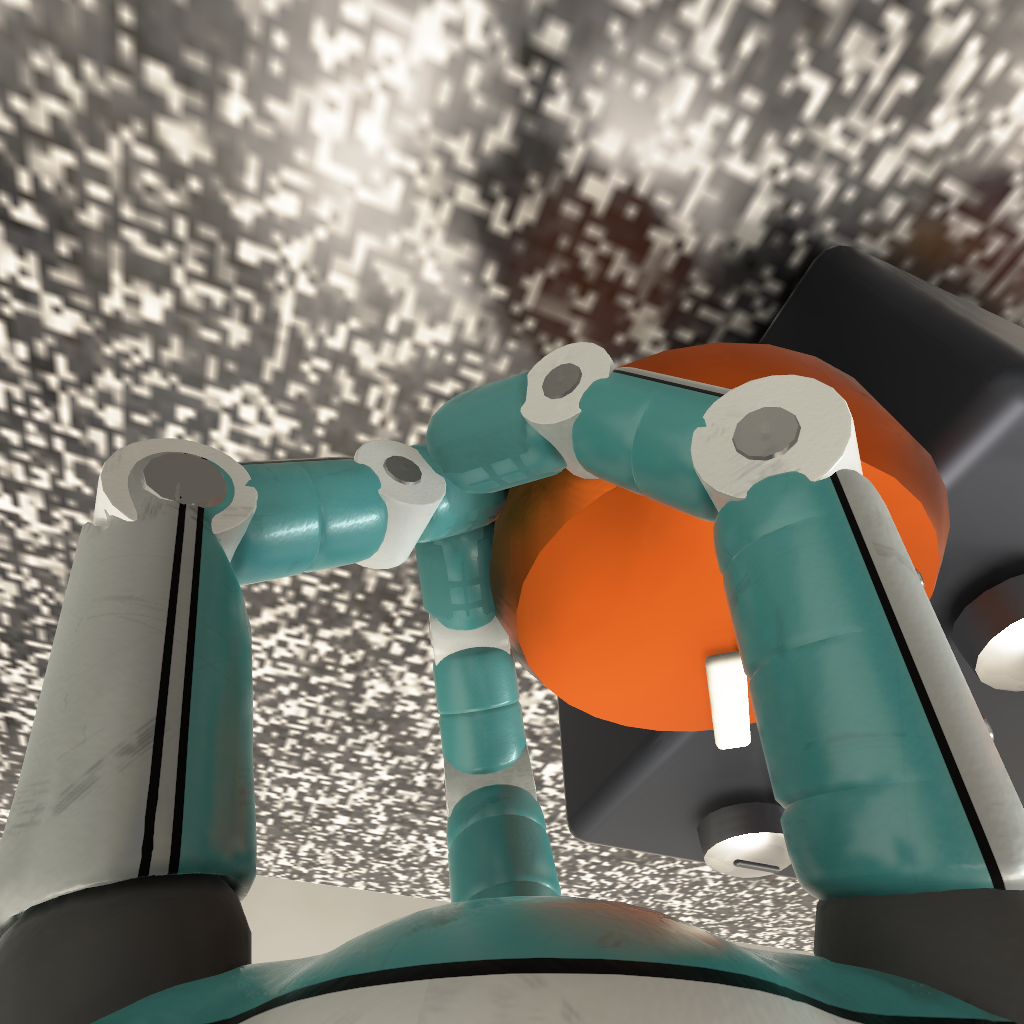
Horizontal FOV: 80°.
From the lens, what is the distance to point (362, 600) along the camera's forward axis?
297 mm

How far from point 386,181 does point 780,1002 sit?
0.204 m

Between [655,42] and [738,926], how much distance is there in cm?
69.1

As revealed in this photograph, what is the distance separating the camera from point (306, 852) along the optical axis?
0.472 metres

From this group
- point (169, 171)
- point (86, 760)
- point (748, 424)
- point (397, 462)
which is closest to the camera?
point (86, 760)

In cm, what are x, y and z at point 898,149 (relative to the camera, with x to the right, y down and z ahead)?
(11.5, -10.7, 17.9)

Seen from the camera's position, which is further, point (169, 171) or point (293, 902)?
point (293, 902)

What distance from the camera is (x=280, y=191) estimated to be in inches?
7.28

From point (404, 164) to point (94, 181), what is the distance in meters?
0.094

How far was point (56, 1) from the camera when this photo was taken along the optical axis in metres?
0.157

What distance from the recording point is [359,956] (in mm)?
32

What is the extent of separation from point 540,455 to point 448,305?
0.422ft

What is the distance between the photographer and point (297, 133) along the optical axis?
176mm

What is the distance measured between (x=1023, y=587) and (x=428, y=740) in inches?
12.41

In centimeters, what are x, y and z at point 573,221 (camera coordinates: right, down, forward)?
(1.9, -9.2, 19.1)

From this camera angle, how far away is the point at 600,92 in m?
0.170

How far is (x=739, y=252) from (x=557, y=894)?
0.189 m

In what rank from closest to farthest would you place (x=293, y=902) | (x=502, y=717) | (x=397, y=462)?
(x=397, y=462)
(x=502, y=717)
(x=293, y=902)

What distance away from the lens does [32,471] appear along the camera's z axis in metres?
0.248

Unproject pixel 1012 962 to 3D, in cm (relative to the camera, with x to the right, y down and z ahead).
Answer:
(3.3, 3.0, 4.0)

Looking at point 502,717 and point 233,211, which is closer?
point 502,717

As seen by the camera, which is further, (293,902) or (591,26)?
(293,902)

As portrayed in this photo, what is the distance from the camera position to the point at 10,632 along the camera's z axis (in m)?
0.310
